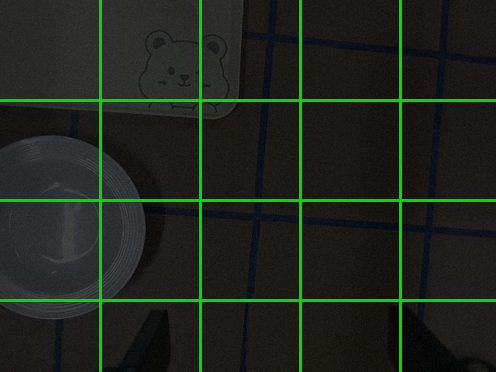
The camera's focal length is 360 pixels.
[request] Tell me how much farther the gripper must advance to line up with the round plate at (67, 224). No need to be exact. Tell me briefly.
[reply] Close to 30cm.
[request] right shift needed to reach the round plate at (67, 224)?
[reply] no
